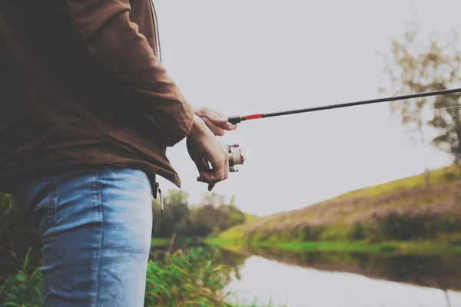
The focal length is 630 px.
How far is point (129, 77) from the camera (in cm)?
99.5
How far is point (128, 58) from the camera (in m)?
0.98
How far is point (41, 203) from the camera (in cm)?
98.5
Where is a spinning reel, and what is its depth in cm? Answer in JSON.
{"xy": [235, 157], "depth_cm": 148.0}
